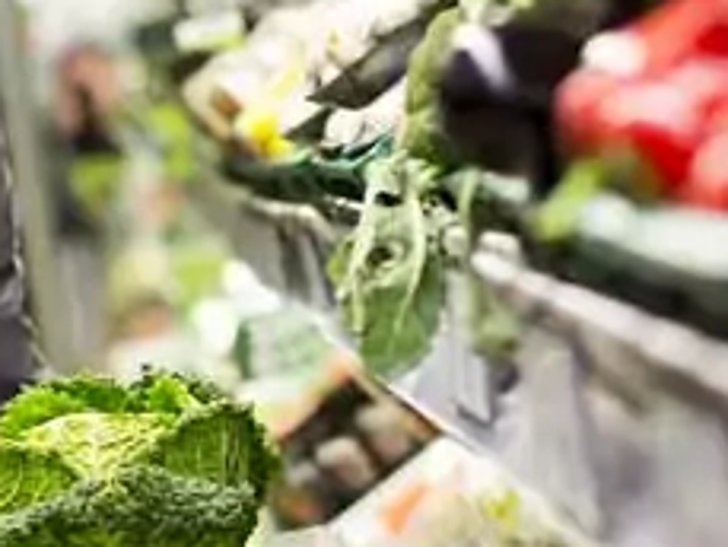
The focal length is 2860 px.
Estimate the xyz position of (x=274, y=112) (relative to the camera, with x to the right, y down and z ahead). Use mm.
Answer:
(-102, -183, 3262)

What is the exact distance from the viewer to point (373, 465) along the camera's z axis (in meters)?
3.48

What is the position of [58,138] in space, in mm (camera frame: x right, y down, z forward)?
(-821, -364, 7686)

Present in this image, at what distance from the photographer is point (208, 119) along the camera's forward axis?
4.01m

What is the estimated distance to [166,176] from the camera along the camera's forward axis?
19.1ft

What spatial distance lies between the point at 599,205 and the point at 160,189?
16.1ft

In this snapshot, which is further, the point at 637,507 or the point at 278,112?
the point at 278,112

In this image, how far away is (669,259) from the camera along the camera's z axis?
1.17 metres

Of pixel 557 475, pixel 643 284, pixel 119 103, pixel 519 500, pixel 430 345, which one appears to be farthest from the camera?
pixel 119 103

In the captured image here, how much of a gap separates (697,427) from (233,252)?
9.68ft

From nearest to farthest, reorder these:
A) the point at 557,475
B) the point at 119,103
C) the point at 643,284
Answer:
1. the point at 643,284
2. the point at 557,475
3. the point at 119,103

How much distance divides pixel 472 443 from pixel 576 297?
0.47 m

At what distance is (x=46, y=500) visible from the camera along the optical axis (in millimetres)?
2253

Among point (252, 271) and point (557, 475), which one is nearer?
point (557, 475)

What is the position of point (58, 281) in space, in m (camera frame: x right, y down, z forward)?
(-0.66, 0.02, 6.17)

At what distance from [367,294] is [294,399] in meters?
1.83

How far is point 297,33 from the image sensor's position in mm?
3550

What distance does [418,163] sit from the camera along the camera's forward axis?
6.29 ft

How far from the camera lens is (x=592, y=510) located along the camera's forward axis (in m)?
1.47

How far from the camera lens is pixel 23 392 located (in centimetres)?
255

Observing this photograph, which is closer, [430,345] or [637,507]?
[637,507]

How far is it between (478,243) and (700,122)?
509mm

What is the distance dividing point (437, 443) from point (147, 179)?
11.0ft
